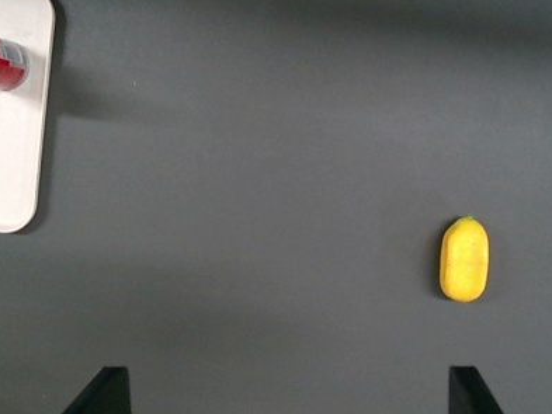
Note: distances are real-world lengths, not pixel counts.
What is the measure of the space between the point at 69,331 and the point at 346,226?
329 millimetres

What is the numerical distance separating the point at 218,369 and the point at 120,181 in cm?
23.3

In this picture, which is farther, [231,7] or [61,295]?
[61,295]

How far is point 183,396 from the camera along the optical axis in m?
0.62

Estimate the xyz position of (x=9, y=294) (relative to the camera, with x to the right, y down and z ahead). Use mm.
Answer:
(-295, 96, 624)

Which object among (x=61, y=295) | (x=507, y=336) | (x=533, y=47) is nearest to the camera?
(x=533, y=47)

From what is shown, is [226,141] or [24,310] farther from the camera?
[24,310]

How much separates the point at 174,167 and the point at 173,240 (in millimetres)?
79

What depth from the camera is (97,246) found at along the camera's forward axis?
608 millimetres

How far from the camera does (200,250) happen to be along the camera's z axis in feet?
1.96

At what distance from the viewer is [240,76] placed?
57.2 cm

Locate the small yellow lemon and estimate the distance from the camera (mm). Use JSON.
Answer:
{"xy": [464, 258], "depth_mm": 526}

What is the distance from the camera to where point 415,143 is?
1.847ft

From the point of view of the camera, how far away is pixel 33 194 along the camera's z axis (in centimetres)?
60.7

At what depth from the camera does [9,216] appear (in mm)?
612

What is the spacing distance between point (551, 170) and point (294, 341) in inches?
13.11

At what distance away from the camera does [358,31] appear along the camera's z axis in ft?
1.82

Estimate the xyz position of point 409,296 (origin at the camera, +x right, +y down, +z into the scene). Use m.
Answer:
(0.145, 0.097, 0.582)
